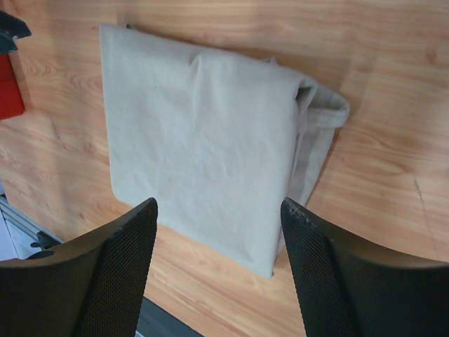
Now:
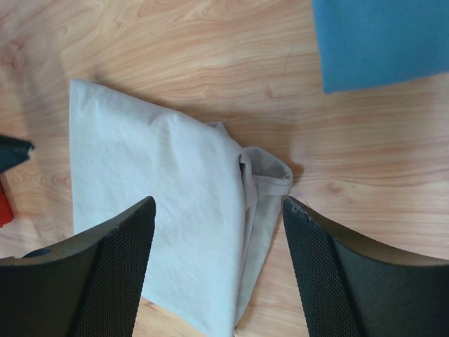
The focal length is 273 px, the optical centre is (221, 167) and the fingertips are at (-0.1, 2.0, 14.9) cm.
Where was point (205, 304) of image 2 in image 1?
[248, 236]
